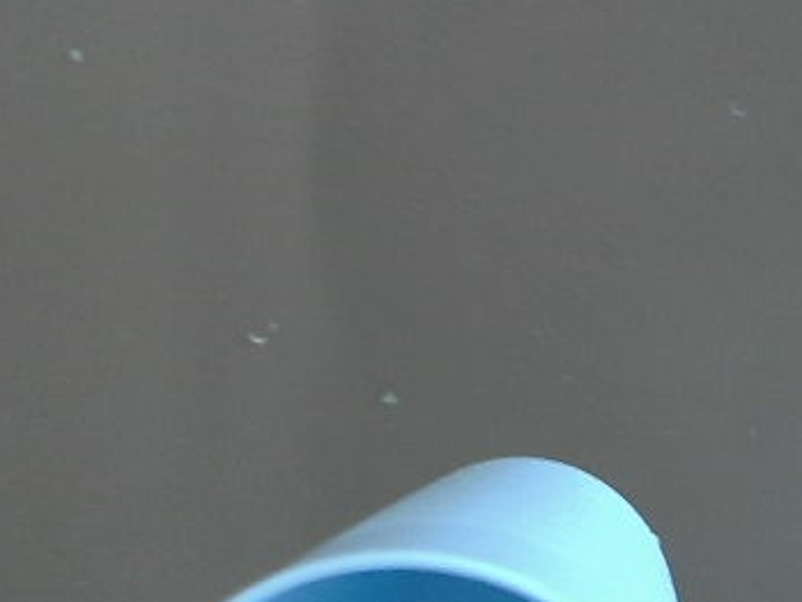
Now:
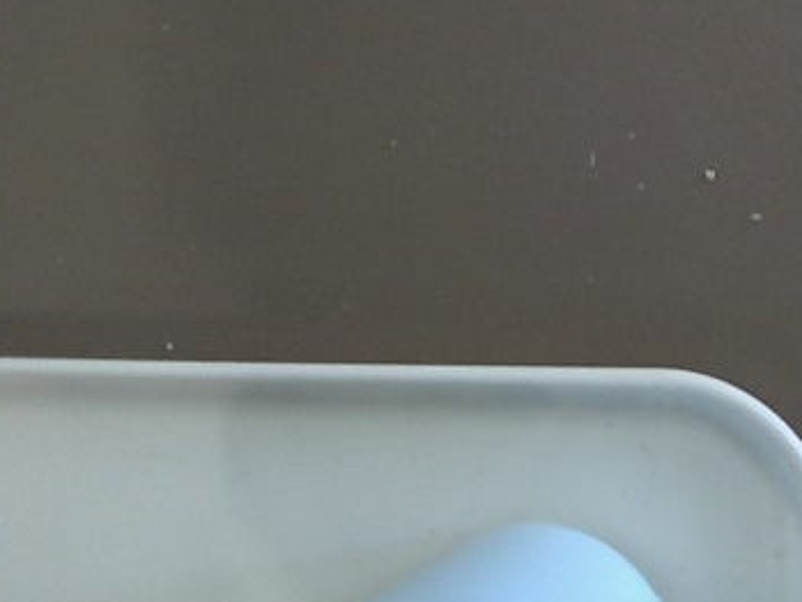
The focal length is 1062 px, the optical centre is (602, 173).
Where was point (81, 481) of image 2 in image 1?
out of view
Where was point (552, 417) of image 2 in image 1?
out of view
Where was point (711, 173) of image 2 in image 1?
out of view
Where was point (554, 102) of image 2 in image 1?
out of view
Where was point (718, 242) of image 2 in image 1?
out of view
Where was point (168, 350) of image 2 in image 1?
out of view
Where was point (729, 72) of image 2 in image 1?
out of view
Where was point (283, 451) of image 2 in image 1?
out of view
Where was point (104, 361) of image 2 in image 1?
out of view
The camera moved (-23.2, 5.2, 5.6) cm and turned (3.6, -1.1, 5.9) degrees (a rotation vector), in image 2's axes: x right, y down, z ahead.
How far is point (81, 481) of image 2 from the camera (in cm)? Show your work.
Match in image 1: out of view, so can't triangulate
Depth by eye ≈ 24.0 cm
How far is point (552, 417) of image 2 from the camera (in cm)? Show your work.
Match in image 1: out of view, so can't triangulate
Depth by eye ≈ 22.5 cm
